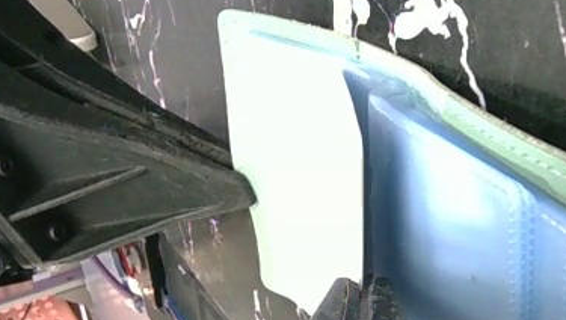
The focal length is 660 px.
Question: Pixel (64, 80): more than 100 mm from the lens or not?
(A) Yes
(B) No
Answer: A

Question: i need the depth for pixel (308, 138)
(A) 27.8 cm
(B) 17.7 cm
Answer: B

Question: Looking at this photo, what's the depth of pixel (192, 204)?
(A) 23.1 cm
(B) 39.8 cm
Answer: A

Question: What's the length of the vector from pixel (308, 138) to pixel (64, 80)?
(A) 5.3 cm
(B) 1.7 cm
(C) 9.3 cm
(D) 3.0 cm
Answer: C

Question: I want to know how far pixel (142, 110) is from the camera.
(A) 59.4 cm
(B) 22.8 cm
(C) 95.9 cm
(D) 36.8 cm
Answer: B

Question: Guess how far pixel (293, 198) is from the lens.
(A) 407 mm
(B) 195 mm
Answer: B

